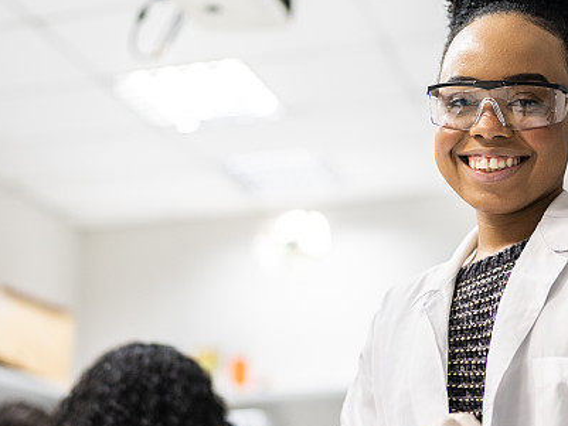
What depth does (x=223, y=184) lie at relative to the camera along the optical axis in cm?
531

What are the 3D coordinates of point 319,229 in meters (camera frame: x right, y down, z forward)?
(0.19, 0.09, 5.46)

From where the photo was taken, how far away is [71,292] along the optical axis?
597 cm

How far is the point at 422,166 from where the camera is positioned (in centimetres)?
496

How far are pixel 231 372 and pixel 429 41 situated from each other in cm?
238

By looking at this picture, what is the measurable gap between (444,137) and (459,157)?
3 cm

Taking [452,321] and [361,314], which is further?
[361,314]

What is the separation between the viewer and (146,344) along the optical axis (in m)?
2.09

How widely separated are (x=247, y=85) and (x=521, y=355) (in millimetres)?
3359

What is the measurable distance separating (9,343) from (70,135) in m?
0.98

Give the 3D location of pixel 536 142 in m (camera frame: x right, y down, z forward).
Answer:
(0.25, -0.07, 1.00)

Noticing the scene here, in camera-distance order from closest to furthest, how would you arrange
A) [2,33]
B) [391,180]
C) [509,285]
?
[509,285], [2,33], [391,180]

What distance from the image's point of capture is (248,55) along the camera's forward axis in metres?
3.94

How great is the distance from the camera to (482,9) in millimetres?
1045

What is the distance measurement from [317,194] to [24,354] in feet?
5.66

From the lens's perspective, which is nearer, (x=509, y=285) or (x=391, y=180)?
(x=509, y=285)

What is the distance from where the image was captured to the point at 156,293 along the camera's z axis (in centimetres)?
589

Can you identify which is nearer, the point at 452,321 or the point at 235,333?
the point at 452,321

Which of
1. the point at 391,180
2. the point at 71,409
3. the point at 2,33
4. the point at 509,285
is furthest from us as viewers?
the point at 391,180

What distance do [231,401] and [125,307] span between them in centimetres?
105

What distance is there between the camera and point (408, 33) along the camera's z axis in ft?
12.4

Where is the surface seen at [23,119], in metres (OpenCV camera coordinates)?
(-1.15, -0.41, 4.56)

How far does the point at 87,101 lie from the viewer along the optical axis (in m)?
4.36
